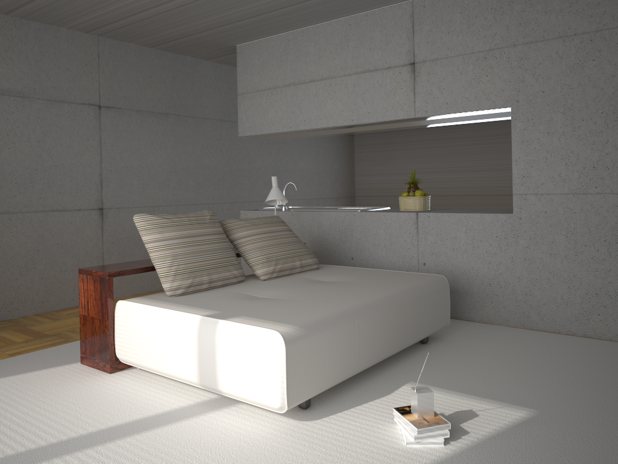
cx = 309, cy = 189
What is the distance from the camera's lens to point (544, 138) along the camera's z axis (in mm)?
4592

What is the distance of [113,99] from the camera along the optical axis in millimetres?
6473

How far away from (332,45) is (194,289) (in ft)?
10.7

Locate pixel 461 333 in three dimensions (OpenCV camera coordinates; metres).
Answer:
(1.32, 1.24, 4.61)

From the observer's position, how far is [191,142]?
24.3 feet

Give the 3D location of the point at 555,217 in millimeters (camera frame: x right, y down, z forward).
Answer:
(2102, 238, 4548)

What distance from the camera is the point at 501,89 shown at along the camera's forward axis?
481 centimetres

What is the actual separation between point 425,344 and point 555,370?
3.28 feet

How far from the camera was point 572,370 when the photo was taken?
3.64 meters

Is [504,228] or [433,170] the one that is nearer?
[504,228]

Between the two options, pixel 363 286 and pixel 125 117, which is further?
pixel 125 117

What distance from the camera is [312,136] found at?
705 cm

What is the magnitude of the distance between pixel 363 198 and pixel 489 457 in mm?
8119

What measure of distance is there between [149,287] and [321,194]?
3875 millimetres

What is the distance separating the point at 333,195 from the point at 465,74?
529cm

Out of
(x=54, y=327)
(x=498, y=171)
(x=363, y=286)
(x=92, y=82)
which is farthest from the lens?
(x=498, y=171)

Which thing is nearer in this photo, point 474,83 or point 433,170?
point 474,83

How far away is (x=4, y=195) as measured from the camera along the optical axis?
5.48m

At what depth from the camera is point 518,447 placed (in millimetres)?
2595

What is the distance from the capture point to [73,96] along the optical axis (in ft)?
19.9

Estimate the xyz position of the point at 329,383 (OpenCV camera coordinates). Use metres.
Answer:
(0.12, 1.14, 3.13)

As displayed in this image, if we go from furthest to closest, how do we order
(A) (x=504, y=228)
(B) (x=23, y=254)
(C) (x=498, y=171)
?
(C) (x=498, y=171) > (B) (x=23, y=254) > (A) (x=504, y=228)

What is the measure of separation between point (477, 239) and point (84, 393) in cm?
348
